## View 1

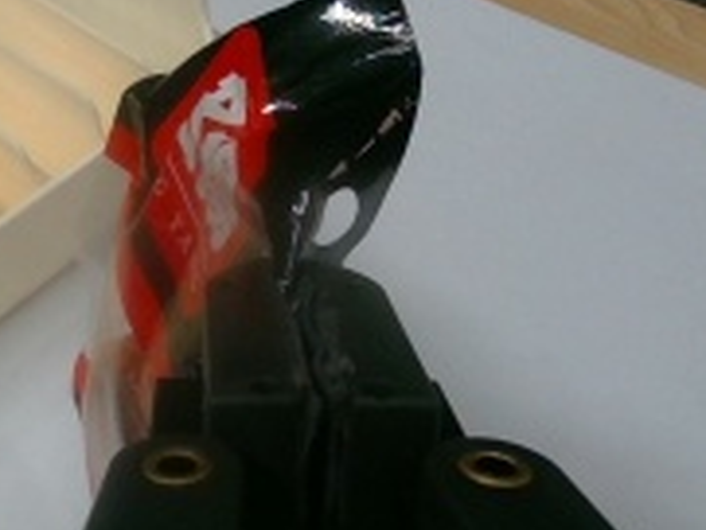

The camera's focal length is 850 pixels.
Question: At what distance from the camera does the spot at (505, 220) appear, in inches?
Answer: 12.8 inches.

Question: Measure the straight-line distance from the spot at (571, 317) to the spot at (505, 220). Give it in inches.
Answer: 1.8 inches.

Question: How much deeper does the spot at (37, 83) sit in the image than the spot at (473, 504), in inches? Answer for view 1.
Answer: 9.4 inches.

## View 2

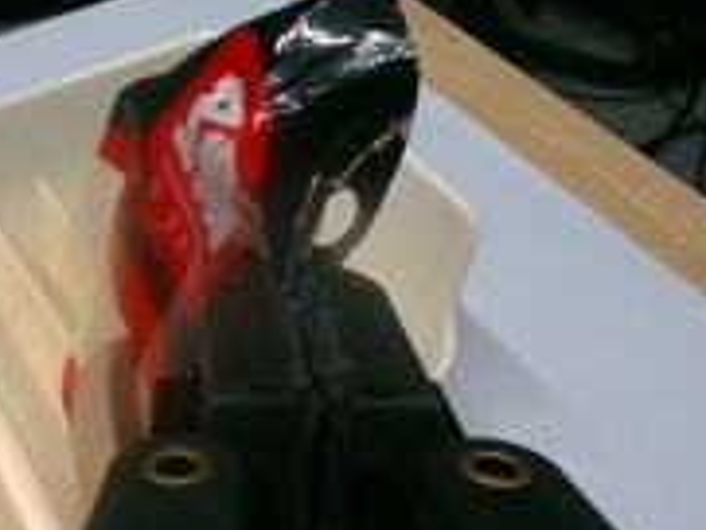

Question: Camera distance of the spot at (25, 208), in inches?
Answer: 11.3 inches.

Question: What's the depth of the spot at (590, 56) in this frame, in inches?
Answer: 63.5 inches.

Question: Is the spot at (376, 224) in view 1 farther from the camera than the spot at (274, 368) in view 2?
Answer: Yes.

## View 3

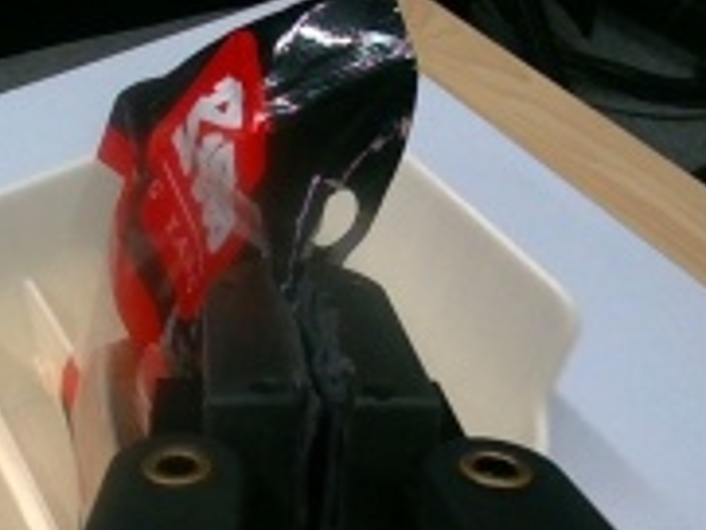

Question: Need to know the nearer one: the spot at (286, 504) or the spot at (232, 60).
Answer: The spot at (286, 504).

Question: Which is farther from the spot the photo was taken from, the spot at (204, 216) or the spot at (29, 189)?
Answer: The spot at (29, 189).

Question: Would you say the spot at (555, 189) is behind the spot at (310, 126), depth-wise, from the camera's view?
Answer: Yes.

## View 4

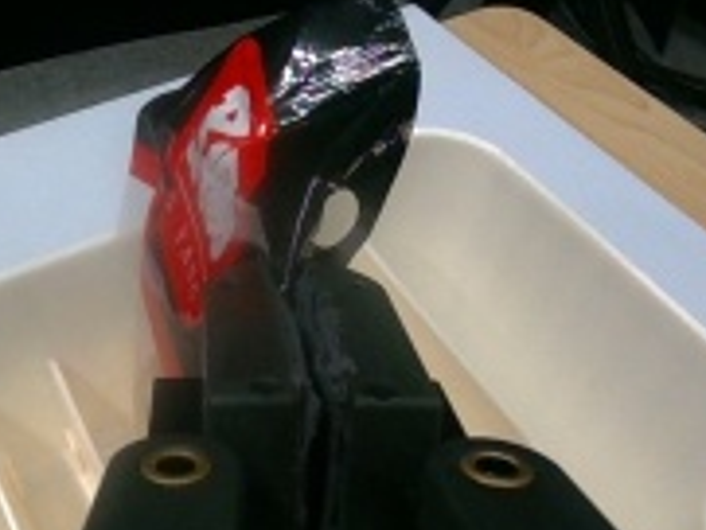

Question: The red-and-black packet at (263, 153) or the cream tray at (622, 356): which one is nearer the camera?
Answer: The red-and-black packet.

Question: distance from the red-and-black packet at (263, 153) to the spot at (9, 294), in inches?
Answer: 5.2 inches.

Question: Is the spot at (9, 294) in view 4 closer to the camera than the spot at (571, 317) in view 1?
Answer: Yes.

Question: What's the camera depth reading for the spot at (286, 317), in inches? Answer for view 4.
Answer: 3.7 inches.

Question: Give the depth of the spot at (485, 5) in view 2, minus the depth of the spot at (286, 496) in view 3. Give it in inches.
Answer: 57.1 inches.

